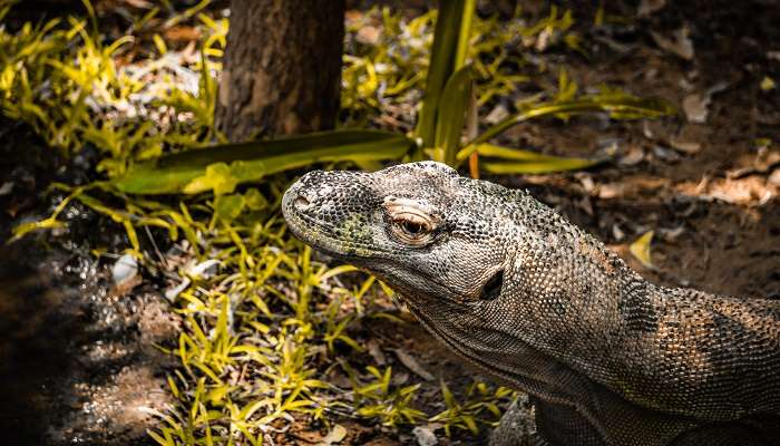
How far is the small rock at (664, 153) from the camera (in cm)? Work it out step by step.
Endpoints: (652, 148), (679, 157)
Physical size ≈ 17.6 cm
Apparent size = √((679 - 652)² + (157 - 148)²) = 28 px
Focal length ≈ 1000 px
Distance from the camera = focal length · physical size / apparent size = 1000 · 17.6 / 28 = 628.6 cm
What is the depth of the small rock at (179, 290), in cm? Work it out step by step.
Endpoints: (187, 277), (167, 299)
Physical size ≈ 14.4 cm
Apparent size = √((187 - 167)² + (299 - 277)²) = 30 px
Distance from the camera = focal length · physical size / apparent size = 1000 · 14.4 / 30 = 480.0 cm
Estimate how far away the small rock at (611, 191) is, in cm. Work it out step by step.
Endpoints: (597, 194), (623, 190)
Physical size ≈ 14.9 cm
Apparent size = √((623 - 597)² + (194 - 190)²) = 26 px
Distance from the camera = focal length · physical size / apparent size = 1000 · 14.9 / 26 = 573.1 cm
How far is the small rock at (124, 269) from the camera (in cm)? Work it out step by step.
Endpoints: (124, 254), (124, 283)
Physical size ≈ 13.9 cm
Apparent size = 283 - 254 = 29 px
Distance from the camera = focal length · physical size / apparent size = 1000 · 13.9 / 29 = 479.3 cm
